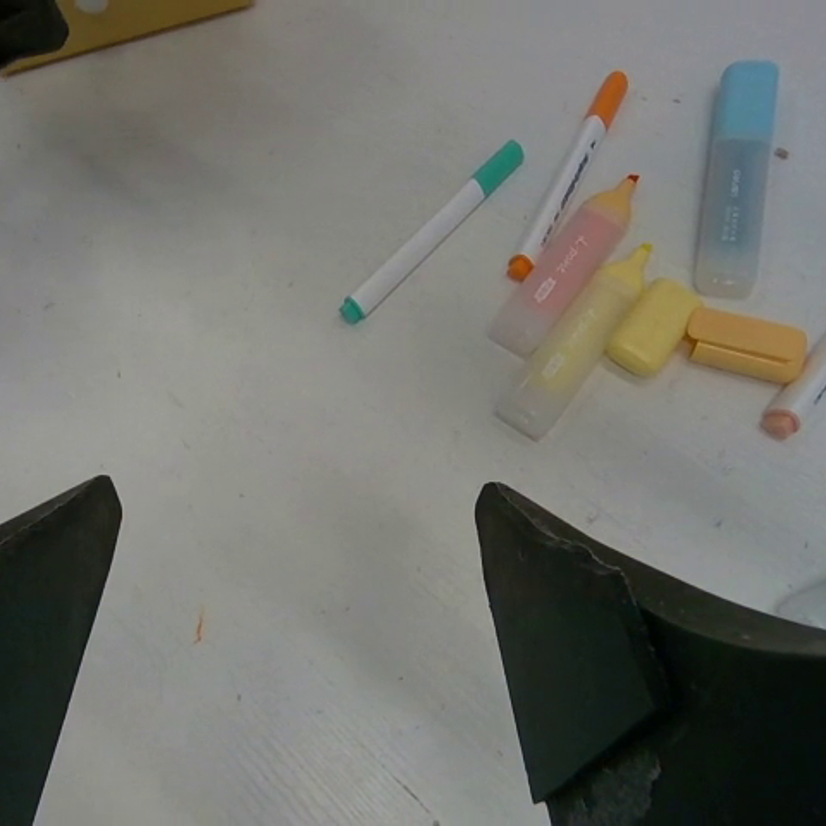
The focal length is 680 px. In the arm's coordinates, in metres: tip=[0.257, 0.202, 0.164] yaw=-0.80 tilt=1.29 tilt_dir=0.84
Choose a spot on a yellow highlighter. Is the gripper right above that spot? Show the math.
Yellow highlighter: at (558, 369)
Where the gripper would land: (383, 596)
Gap right in the image ≈ 0.079 m
Gap up in the image ≈ 0.090 m
Image right, in the arm's axes = (cos(yaw), sin(yaw)) = (cos(-0.80), sin(-0.80)) = (0.697, -0.717)
Image up, in the arm's axes = (-sin(yaw), cos(yaw)) = (0.717, 0.697)
Move = gap right × image right + gap up × image up = 0.079 × (0.697, -0.717) + 0.090 × (0.717, 0.697) = (0.120, 0.006) m
New position = tip + move = (0.257, 0.202) + (0.120, 0.006) = (0.377, 0.208) m
Distance to move = √(0.120² + 0.006²) = 0.120 m
Lined up (within 0.02 m)? 0.120 ≥ 0.02, so no
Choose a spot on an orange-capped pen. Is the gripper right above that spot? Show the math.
Orange-capped pen: at (611, 93)
Where the gripper would land: (383, 596)
Gap right in the image ≈ 0.122 m
Gap up in the image ≈ 0.238 m
Image right, in the arm's axes = (cos(yaw), sin(yaw)) = (cos(-0.80), sin(-0.80)) = (0.697, -0.717)
Image up, in the arm's axes = (-sin(yaw), cos(yaw)) = (0.717, 0.697)
Move = gap right × image right + gap up × image up = 0.122 × (0.697, -0.717) + 0.238 × (0.717, 0.697) = (0.256, 0.078) m
New position = tip + move = (0.257, 0.202) + (0.256, 0.078) = (0.513, 0.280) m
Distance to move = √(0.256² + 0.078²) = 0.268 m
Lined up (within 0.02 m)? 0.268 ≥ 0.02, so no
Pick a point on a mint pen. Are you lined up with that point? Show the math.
Mint pen: at (730, 228)
Where the gripper would land: (383, 596)
Gap right in the image ≈ 0.158 m
Gap up in the image ≈ 0.149 m
Image right, in the arm's axes = (cos(yaw), sin(yaw)) = (cos(-0.80), sin(-0.80)) = (0.697, -0.717)
Image up, in the arm's axes = (-sin(yaw), cos(yaw)) = (0.717, 0.697)
Move = gap right × image right + gap up × image up = 0.158 × (0.697, -0.717) + 0.149 × (0.717, 0.697) = (0.217, -0.009) m
New position = tip + move = (0.257, 0.202) + (0.217, -0.009) = (0.474, 0.193) m
Distance to move = √(0.217² + (-0.009)²) = 0.217 m
Lined up (within 0.02 m)? 0.217 ≥ 0.02, so no
